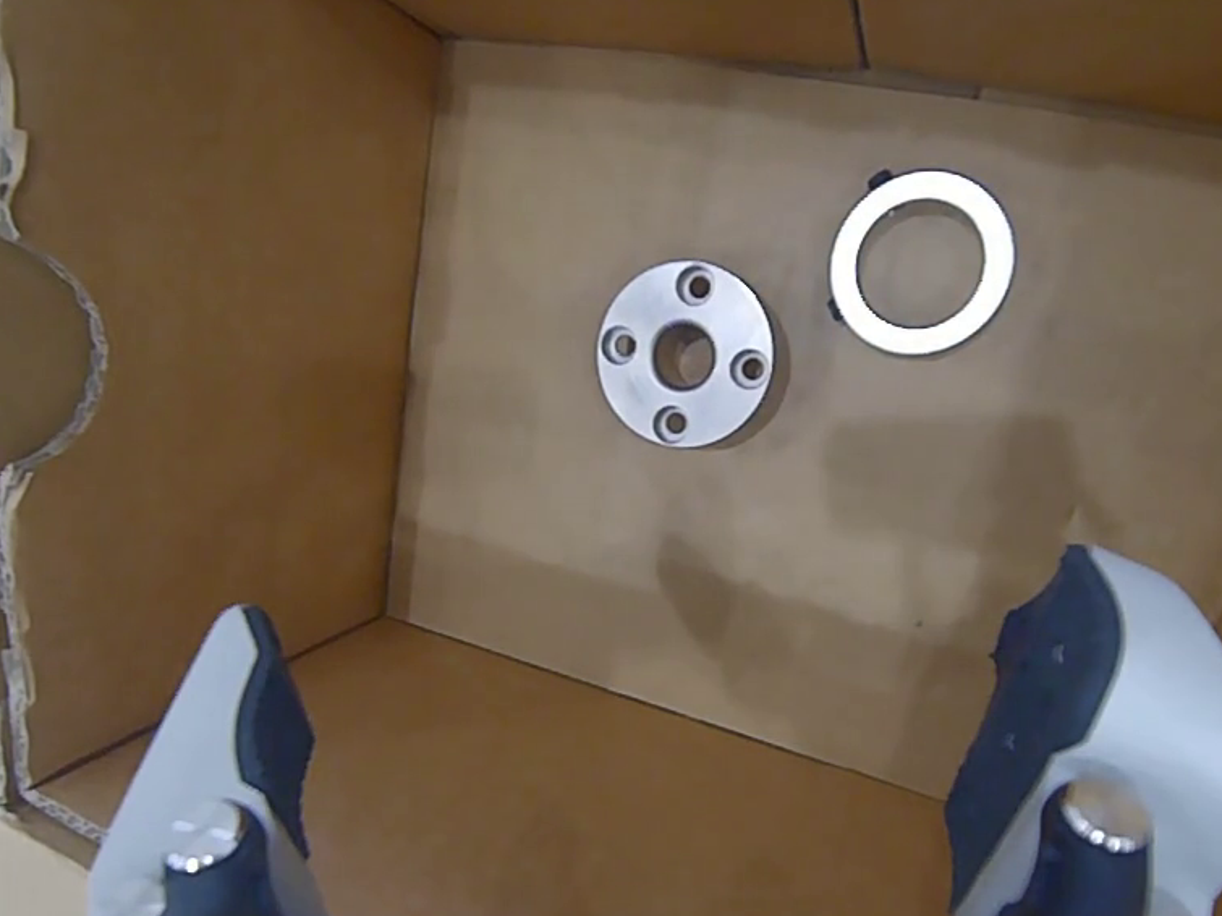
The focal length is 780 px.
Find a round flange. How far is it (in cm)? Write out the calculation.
Location: (682, 353)
Endpoints: (684, 261), (684, 447)
Span in the image = 447 - 261 = 186 px
True span ≈ 5.9 cm
Depth = focal length × true span / span in the image = 780 × 5.9 / 186 = 24.7 cm
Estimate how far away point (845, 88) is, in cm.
22.4
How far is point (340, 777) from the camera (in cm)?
22.6
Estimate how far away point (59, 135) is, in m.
0.160
